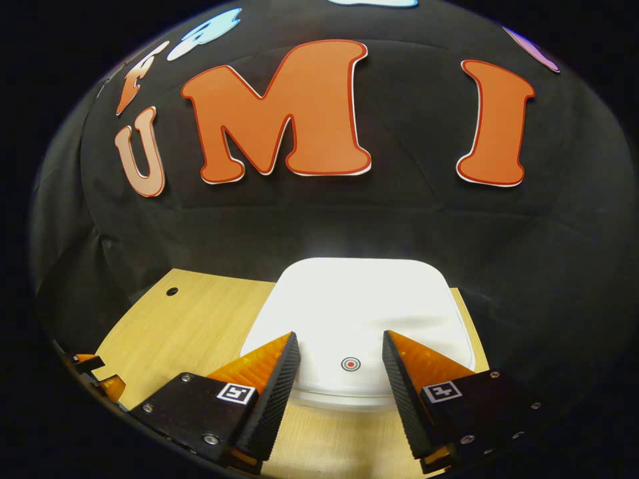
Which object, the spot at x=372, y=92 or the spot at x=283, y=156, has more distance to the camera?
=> the spot at x=283, y=156
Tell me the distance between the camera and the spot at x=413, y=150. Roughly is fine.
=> 292 millimeters
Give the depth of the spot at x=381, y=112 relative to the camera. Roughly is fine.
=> 261 millimeters
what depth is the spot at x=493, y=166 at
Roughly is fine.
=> 263 millimeters
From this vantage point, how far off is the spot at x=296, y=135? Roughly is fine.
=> 306 millimeters
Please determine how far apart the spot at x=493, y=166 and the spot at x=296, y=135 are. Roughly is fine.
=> 350 millimeters
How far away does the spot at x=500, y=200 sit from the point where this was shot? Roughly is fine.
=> 301 millimeters
